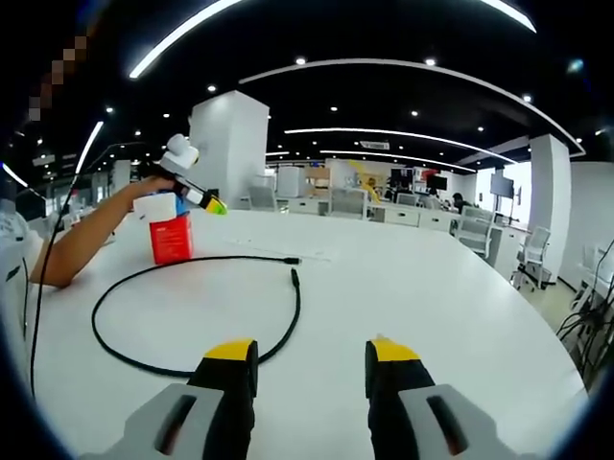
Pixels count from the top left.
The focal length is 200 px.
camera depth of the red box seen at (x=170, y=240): 0.346 meters
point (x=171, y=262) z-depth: 0.356 meters
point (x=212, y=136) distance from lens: 2.553 meters
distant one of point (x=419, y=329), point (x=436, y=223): Point (x=436, y=223)
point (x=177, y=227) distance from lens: 0.348 meters
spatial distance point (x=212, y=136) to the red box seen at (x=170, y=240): 2.987 meters
